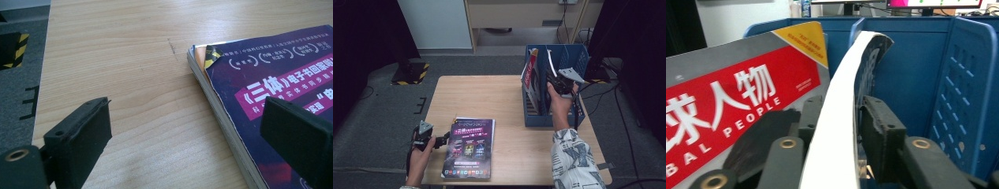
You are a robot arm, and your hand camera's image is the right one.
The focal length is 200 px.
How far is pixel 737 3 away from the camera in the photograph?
1354mm

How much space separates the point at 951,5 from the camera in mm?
1434

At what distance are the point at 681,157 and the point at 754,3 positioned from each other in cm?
146.1

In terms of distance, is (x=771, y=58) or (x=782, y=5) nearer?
(x=771, y=58)

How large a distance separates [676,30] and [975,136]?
160.1 centimetres

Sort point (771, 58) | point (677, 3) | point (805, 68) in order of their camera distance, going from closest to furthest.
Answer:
point (771, 58) < point (805, 68) < point (677, 3)

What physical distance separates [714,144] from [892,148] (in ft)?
0.355

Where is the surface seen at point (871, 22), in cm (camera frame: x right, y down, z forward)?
(3.9, -7.2, 20.1)

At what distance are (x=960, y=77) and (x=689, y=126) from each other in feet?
0.629

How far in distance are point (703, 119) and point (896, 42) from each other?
7.11 inches

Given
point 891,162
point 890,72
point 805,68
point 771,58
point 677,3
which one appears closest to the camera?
point 891,162

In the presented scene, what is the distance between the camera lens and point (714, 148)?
0.121m

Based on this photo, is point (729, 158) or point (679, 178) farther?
point (729, 158)

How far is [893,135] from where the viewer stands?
2.85 inches

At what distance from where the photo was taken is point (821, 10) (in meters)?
1.796

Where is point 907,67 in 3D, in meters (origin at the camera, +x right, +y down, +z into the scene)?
(0.078, -0.029, 0.211)

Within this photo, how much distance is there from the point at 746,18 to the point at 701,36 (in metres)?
0.321

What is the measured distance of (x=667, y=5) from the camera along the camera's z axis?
116.1 centimetres

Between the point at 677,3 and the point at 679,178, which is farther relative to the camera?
the point at 677,3

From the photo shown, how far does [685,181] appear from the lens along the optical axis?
0.343 ft

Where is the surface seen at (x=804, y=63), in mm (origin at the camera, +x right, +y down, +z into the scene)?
(-28, -30, 193)

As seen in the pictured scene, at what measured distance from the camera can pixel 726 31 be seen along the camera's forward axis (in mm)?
1463

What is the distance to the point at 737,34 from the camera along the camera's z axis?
1454mm
